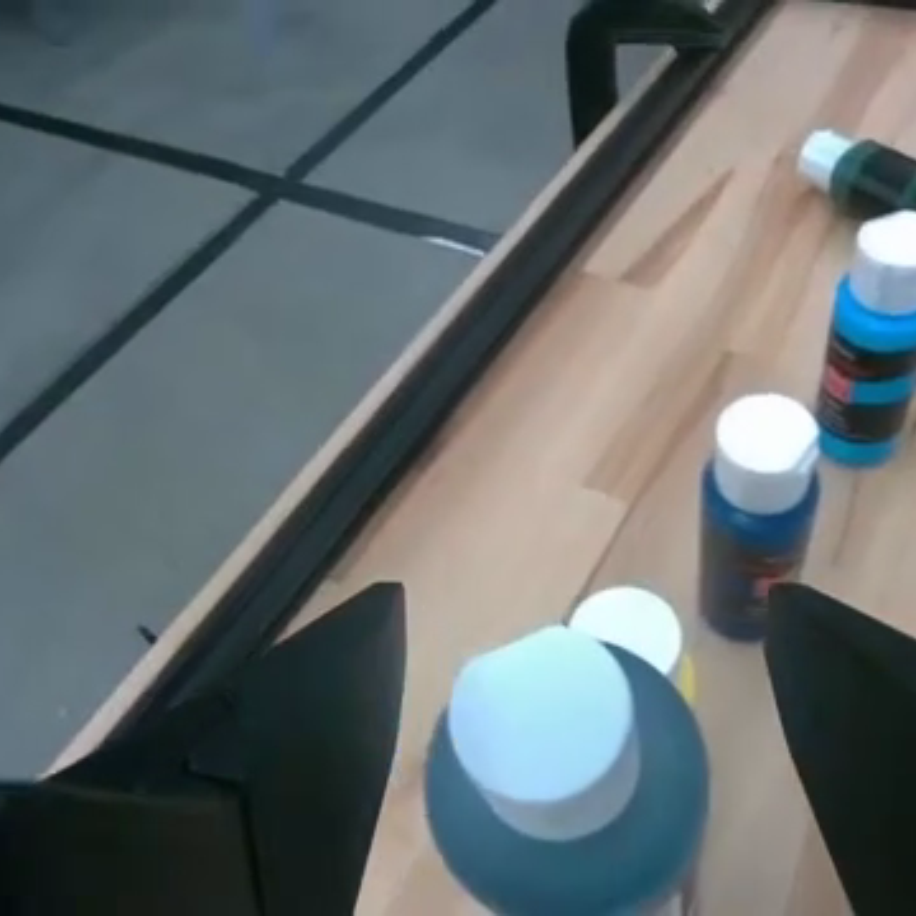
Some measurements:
To tow the dark blue bottle at (754,517) further from the centre of the photo, which side of it should the rope be tied to, right or left?
Answer:
Right.
To get the dark blue bottle at (754,517) sliding away from the pale cap at (563,777), which side of it do I hit, left or right, camera view?
Answer:
Left.
Pushing a blind up over this picture from the bottom, which disappears first: the dark blue bottle at (754,517) or the light blue bottle at (884,342)?
Answer:
The dark blue bottle.
Answer false or true: the pale cap at (563,777) is to the right of the dark green bottle at (871,176).
Answer:
False.
If depth is the z coordinate along the optical axis, pointing away from the lens, is the depth of the light blue bottle at (884,342) higher than that of the pale cap at (563,777)?
Answer:
Yes.
